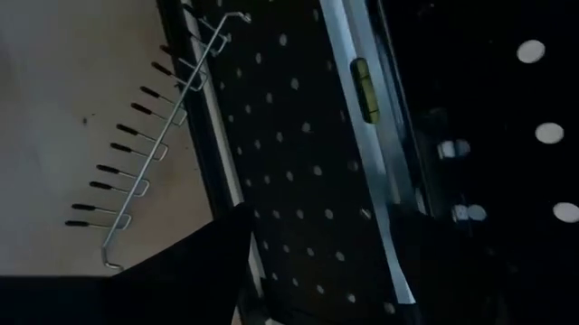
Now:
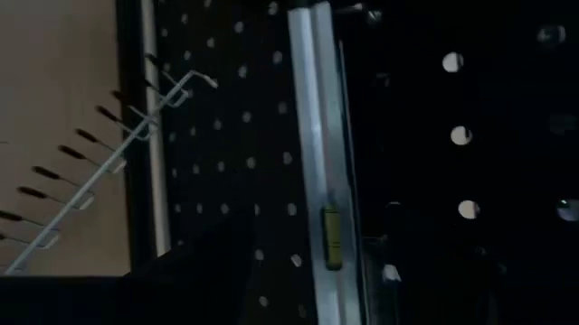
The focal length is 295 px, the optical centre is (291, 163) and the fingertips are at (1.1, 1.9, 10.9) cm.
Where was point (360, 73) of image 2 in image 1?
out of view
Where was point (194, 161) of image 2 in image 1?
[245, 102]
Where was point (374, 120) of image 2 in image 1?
out of view
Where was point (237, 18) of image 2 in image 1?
out of view
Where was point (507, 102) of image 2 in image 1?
out of view
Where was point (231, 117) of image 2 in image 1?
[269, 48]
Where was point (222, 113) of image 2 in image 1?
[260, 47]
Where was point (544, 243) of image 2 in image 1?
out of view
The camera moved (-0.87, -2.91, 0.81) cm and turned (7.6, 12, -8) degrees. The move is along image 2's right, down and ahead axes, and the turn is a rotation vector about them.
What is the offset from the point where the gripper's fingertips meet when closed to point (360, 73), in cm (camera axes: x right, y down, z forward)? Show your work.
Same point in image 1: out of view, so can't triangulate
Depth by eye ≈ 15.3 cm
Right of the camera = (x − centre x) × depth / focal length = (360 − 291) × 15.3 / 295 = 3.6 cm
Down from the camera = (y − centre y) × depth / focal length = (73 − 163) × 15.3 / 295 = -4.7 cm
Offset = (right, down, depth) − fingertips = (3.6, -4.7, 15.3) − (1.1, 1.9, 10.9) = (2.5, -6.6, 4.4) cm
Between the fingers? no
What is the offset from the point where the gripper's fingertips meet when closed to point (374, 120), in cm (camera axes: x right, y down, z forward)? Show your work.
Same point in image 1: out of view, so can't triangulate
Depth by eye ≈ 15.0 cm
Right of the camera = (x − centre x) × depth / focal length = (374 − 291) × 15.0 / 295 = 4.2 cm
Down from the camera = (y − centre y) × depth / focal length = (120 − 163) × 15.0 / 295 = -2.2 cm
Offset = (right, down, depth) − fingertips = (4.2, -2.2, 15.0) − (1.1, 1.9, 10.9) = (3.1, -4.1, 4.1) cm
Between the fingers? no
